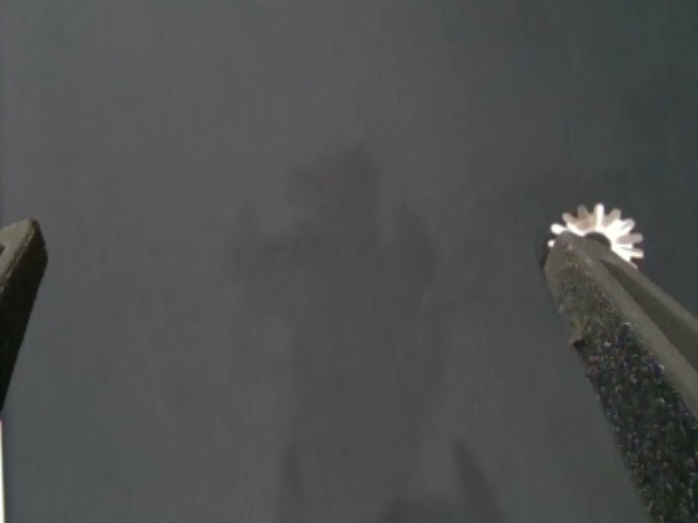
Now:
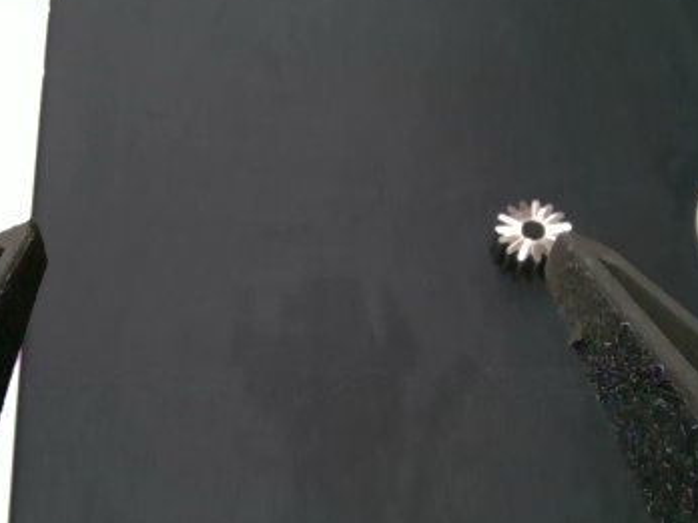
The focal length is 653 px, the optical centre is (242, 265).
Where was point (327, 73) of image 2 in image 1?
[330, 33]
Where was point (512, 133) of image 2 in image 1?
[563, 105]
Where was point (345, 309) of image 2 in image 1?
[368, 343]
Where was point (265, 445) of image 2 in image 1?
[283, 513]
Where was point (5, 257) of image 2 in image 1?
on the gripper
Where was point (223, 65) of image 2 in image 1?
[203, 29]
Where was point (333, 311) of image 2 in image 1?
[353, 346]
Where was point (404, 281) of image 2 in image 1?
[436, 305]
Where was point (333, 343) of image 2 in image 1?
[355, 386]
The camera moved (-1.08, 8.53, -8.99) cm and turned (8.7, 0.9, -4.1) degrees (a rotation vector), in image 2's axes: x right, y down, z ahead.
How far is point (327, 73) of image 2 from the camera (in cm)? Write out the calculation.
Same point in image 1: (330, 33)
Lens distortion: small
With the camera's turn undone = (330, 33) rotated by (-8.7, -0.9, 4.1) degrees = (328, 146)
Disparity in y = 146 - 73 = 73 px
Pixels from centre = 146 - 265 = -119 px
Depth = (focal length * move down - pixels from centre * move ahead) / disparity = (653 * 8.53 - (-119) * (-8.99)) / 73 = (5570.09 - 1069.81) / 73 = 4500.28 / 73 = 61.6 cm
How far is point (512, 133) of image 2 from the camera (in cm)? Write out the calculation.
Same point in image 1: (563, 105)
Lens distortion: small
With the camera's turn undone = (563, 105) rotated by (-8.7, -0.9, 4.1) degrees = (550, 230)
Disparity in y = 230 - 133 = 97 px
Pixels from centre = 230 - 265 = -35 px
Depth = (focal length * move down - pixels from centre * move ahead) / disparity = (653 * 8.53 - (-35) * (-8.99)) / 97 = (5570.09 - 314.65) / 97 = 5255.44 / 97 = 54.2 cm
